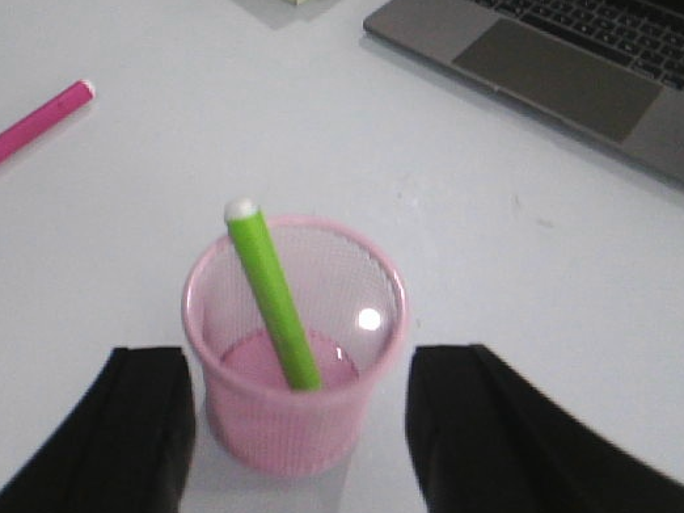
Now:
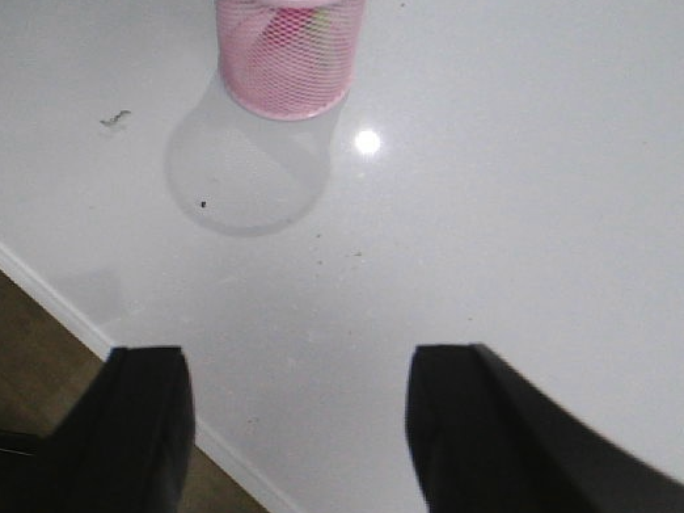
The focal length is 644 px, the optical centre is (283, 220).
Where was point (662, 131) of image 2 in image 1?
out of view
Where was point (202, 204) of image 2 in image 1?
out of view
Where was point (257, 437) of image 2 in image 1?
out of view
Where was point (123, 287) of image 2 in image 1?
out of view
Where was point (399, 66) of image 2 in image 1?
hidden
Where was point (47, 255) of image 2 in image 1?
out of view
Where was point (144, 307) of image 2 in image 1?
out of view
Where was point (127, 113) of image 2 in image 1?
hidden
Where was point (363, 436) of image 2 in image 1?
out of view
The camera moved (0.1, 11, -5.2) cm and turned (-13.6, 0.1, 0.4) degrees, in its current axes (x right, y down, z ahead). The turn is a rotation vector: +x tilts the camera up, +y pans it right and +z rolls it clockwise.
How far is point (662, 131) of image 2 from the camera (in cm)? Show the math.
Same point in image 1: out of view, so can't triangulate
Depth ≈ 38.6 cm
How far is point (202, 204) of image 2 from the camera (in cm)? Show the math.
Same point in image 1: out of view, so can't triangulate
Depth ≈ 35.1 cm
